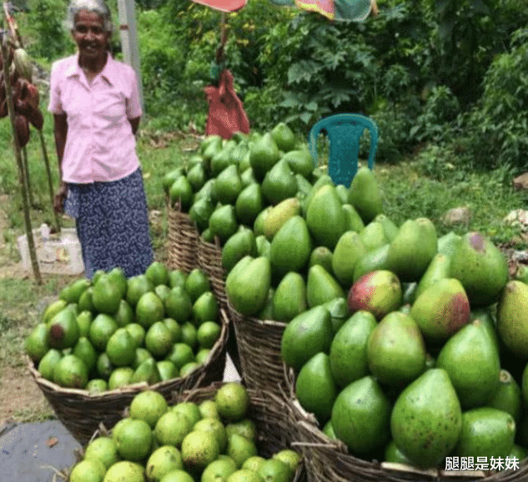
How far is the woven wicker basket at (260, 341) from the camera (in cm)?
206.8
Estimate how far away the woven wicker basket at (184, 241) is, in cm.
315.6
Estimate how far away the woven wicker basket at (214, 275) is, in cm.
273.8
